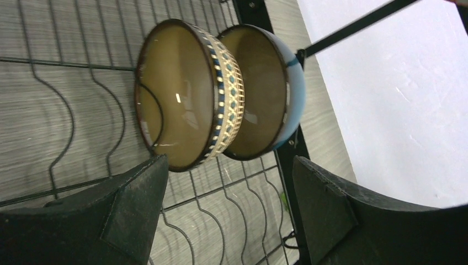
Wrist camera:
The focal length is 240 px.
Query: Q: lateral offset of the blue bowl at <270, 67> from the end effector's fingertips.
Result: Right 1.2 inches.
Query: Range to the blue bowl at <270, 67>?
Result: 7.4 inches.
